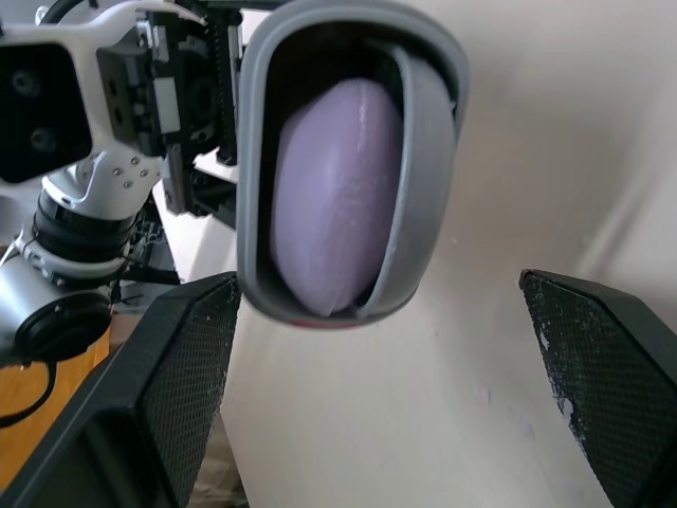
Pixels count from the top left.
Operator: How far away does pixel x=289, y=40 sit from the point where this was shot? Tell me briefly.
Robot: The picture puts pixel x=289, y=40 at a depth of 6.8 centimeters.
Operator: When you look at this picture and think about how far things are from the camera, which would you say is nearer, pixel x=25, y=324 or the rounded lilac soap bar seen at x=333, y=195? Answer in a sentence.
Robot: Depth-wise, of pixel x=25, y=324 and the rounded lilac soap bar seen at x=333, y=195, the nearer is the rounded lilac soap bar seen at x=333, y=195.
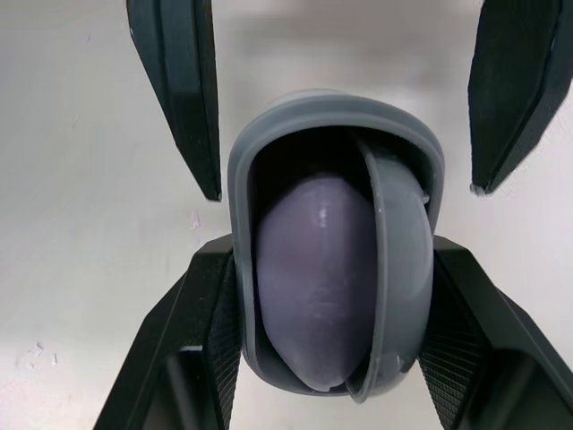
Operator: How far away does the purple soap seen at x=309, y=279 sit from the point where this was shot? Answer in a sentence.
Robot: The picture puts the purple soap seen at x=309, y=279 at a depth of 6.0 centimeters.
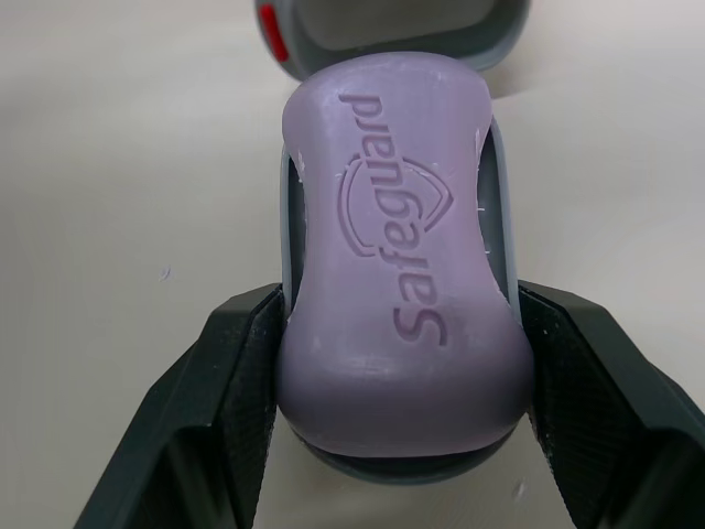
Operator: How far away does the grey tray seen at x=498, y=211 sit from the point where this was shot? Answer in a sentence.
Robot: The picture puts the grey tray seen at x=498, y=211 at a depth of 9.4 centimeters.
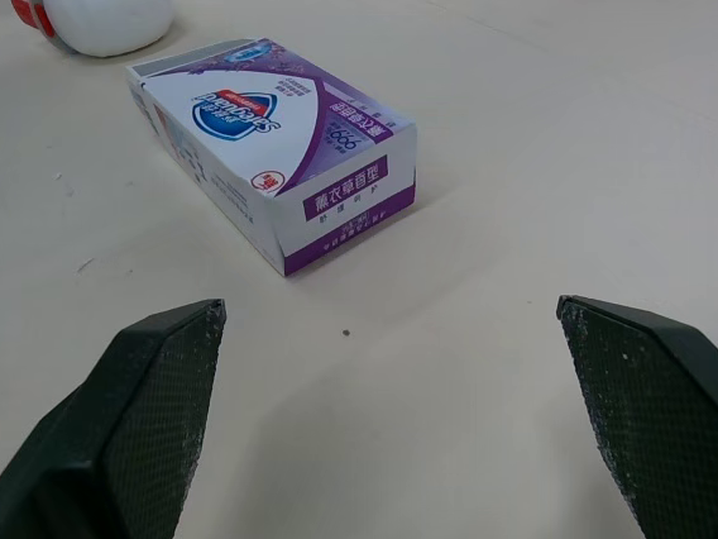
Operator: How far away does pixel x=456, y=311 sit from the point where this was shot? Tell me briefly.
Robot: The picture puts pixel x=456, y=311 at a depth of 15.6 centimeters.
